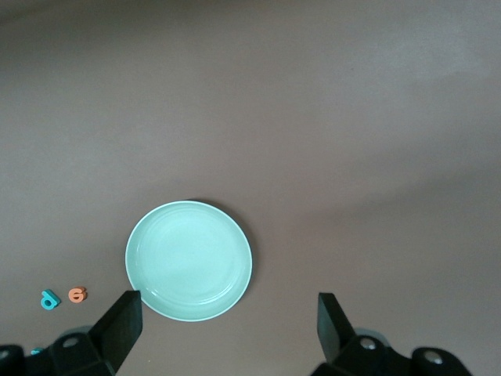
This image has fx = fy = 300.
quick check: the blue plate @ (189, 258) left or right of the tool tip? Left.
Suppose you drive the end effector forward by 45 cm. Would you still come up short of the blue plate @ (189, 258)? No.
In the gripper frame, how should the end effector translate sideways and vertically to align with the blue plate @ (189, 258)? Left: 8.9 cm, down: 9.2 cm.
